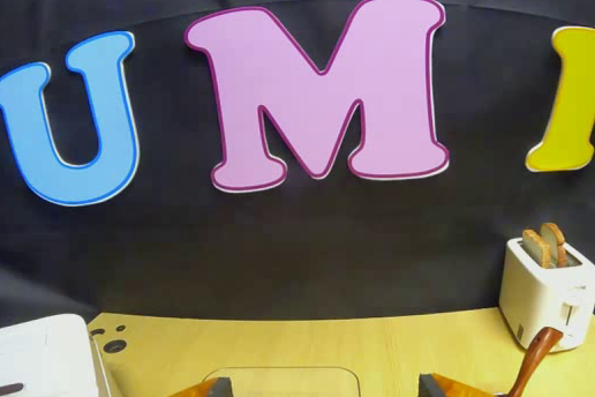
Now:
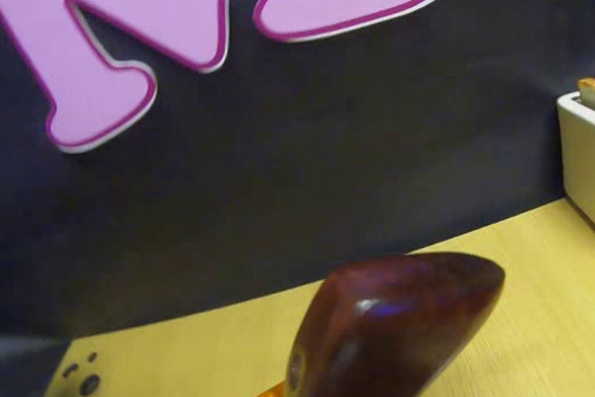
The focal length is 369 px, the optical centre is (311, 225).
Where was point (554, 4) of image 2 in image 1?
[522, 176]
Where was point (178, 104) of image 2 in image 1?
[287, 188]
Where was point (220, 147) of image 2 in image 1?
[297, 219]
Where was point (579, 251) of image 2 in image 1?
[494, 339]
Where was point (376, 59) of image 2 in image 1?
[401, 196]
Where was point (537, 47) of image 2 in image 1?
[501, 206]
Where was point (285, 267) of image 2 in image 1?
[293, 306]
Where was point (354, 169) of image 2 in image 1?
[365, 254]
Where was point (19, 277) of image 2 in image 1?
[102, 251]
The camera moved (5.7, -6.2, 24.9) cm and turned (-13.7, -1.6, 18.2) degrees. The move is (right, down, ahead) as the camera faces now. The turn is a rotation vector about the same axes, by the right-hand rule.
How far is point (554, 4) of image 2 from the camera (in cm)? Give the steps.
In image 1: (522, 176)
Lens distortion: too large to triangulate
Depth ≈ 26.2 cm
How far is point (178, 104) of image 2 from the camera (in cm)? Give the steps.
In image 1: (287, 188)
Lens distortion: too large to triangulate
Depth ≈ 30.2 cm
